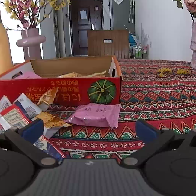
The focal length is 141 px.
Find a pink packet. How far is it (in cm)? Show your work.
Location: (97, 115)
Edges: (73, 112), (119, 116)
Span in the image = √((119 − 73)² + (116 − 112)²) = 46 px
Real span ≈ 8.1 cm
Distance = focal length × real span / span in the image = 141 × 8.1 / 46 = 24.8 cm
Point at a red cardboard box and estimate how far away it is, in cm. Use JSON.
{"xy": [59, 89], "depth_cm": 29.0}
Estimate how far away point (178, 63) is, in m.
0.644
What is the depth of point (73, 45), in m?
4.729
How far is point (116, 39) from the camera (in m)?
1.213
